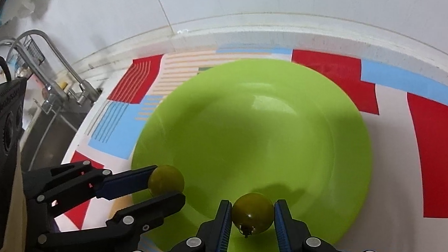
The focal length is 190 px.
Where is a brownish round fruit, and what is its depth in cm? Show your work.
Pixel: (252, 213)
Edges: (246, 194), (259, 233)
Size in pixels = sqrt((259 - 246)**2 + (233 - 194)**2) = 41 px
Real size ~ 2.5 cm
Distance from the camera = focal length * real size / size in pixels = 190 * 2.5 / 41 = 11.6 cm
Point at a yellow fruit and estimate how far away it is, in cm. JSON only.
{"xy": [166, 178], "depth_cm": 13.6}
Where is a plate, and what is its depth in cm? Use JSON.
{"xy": [273, 129], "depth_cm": 17.6}
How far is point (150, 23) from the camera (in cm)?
23.4
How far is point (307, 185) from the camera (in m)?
0.145
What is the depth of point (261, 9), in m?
0.193
